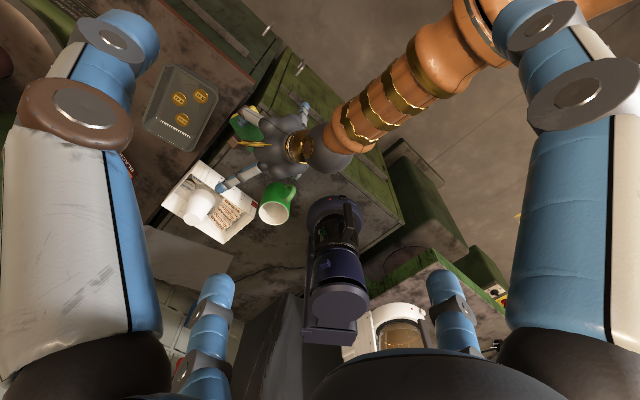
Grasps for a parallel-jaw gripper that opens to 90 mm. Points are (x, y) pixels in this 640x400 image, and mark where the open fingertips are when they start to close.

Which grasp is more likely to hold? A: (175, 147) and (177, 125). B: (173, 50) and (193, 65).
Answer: A

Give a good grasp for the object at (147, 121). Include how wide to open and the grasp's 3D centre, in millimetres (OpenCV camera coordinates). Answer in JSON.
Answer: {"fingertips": [[145, 86], [167, 111]], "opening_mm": 65, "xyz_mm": [-369, -228, 695]}

